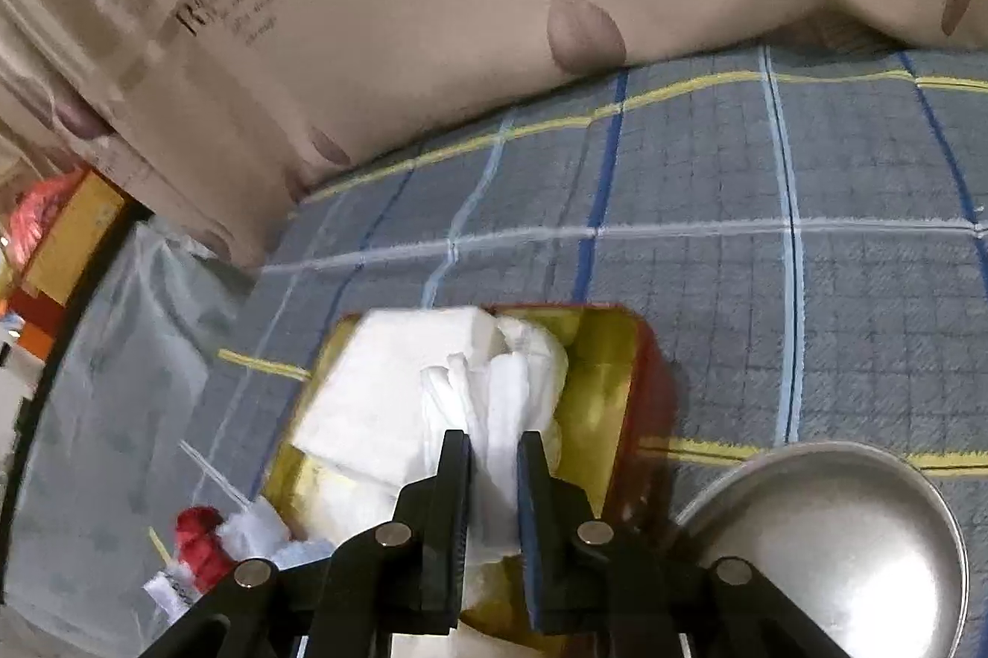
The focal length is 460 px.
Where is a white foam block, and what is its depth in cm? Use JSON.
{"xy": [364, 425], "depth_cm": 15.3}
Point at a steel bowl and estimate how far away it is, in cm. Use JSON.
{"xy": [849, 529], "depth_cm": 8.2}
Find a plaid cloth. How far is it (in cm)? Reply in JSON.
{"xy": [853, 250], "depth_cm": 15.3}
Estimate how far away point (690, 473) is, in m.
0.156
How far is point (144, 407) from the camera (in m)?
0.683
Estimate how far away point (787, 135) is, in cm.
19.2
